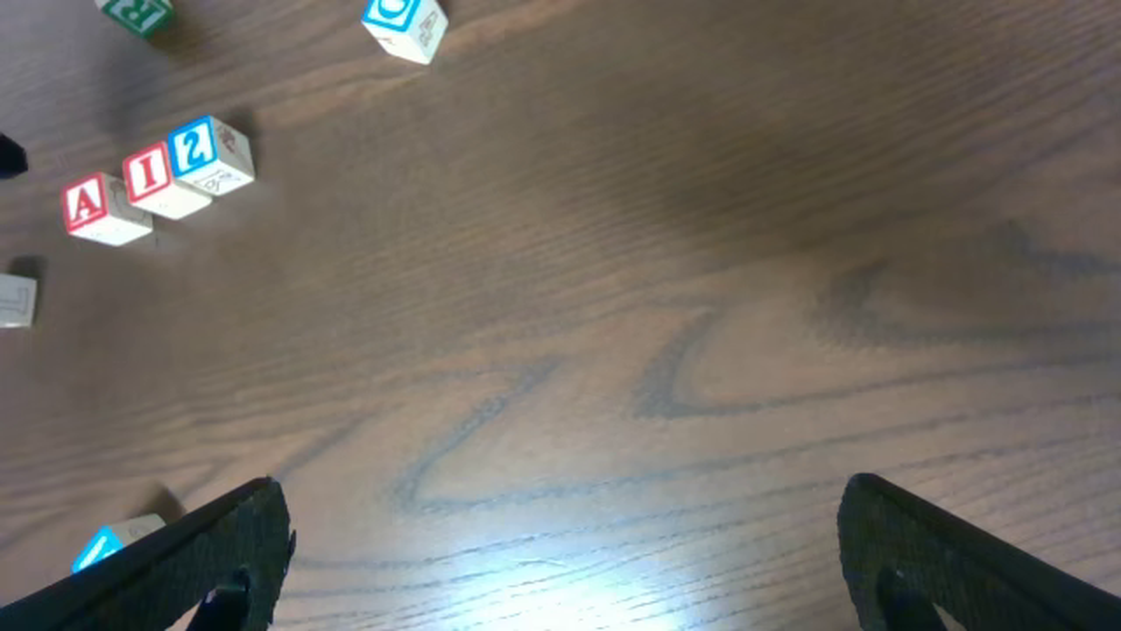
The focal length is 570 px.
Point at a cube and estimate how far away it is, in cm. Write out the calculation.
Pixel: (212, 158)
Edge pixels: (201, 120), (220, 195)
Span in pixels = √((220 − 201)² + (195 − 120)²) = 77 px
Physical span ≈ 4.3 cm
Depth = focal length × physical span / span in pixels = 570 × 4.3 / 77 = 31.8 cm
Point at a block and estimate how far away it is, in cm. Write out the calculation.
Pixel: (102, 219)
Edge pixels: (89, 177), (117, 244)
Span in pixels = √((117 − 89)² + (244 − 177)²) = 73 px
Physical span ≈ 4.1 cm
Depth = focal length × physical span / span in pixels = 570 × 4.1 / 73 = 32.0 cm
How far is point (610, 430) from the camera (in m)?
0.27
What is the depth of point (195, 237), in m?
0.34
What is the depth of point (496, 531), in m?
0.28
